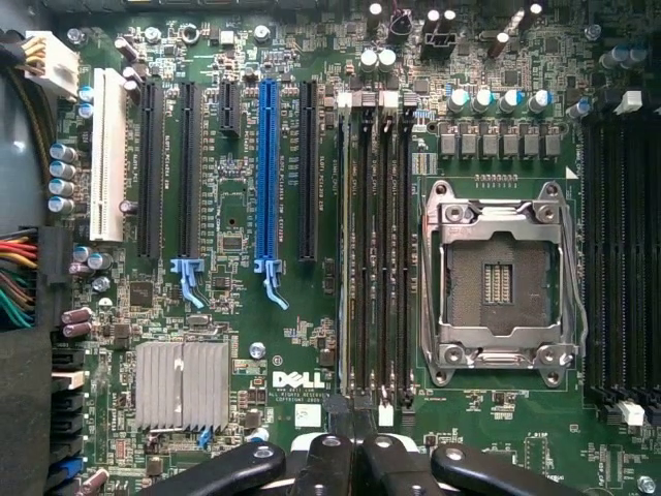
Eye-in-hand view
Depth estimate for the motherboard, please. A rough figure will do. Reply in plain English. Approximately 21 centimeters.
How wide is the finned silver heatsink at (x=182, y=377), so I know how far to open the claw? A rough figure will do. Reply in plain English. Roughly 5 centimeters.
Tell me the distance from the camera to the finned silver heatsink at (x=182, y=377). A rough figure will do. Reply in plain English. I'd estimate 20 centimeters.
